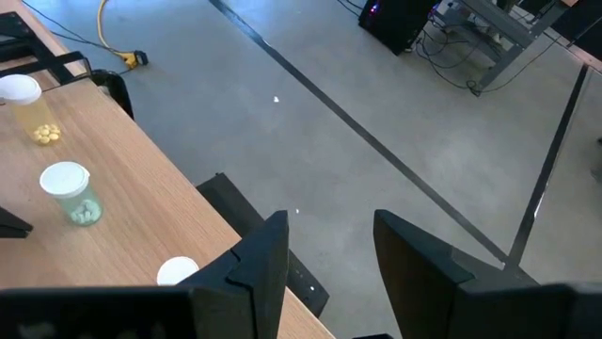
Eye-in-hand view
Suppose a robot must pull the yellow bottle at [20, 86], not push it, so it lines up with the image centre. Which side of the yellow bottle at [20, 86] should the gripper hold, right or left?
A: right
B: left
A: right
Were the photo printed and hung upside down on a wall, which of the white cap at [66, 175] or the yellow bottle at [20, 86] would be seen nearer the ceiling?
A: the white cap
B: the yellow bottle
A: the white cap
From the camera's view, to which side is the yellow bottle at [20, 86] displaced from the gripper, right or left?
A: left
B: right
A: left
